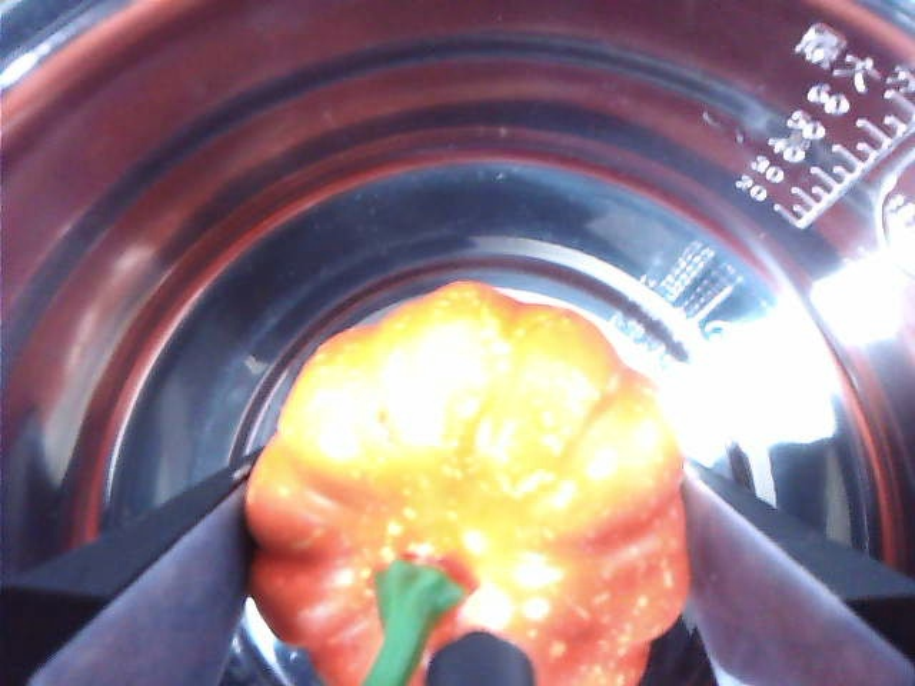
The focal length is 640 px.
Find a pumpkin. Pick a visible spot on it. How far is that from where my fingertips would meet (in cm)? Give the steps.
Where the fingertips would meet: at (468, 465), depth ≈ 13.4 cm
Pumpkin: at (465, 493), depth ≈ 9.1 cm
Forward = object depth - fingertip depth = 9.1 - 13.4 = -4.3 cm
Right of the fingertips ≈ 0.0 cm
Down from the fingertips ≈ -0.4 cm
Straight-line distance = √(forward² + right² + down²) = √((-4.3)² + 0.0² + (-0.4)²) = 4.3 cm
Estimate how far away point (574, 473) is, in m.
0.09
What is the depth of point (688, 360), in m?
0.18
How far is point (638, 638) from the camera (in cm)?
9.4
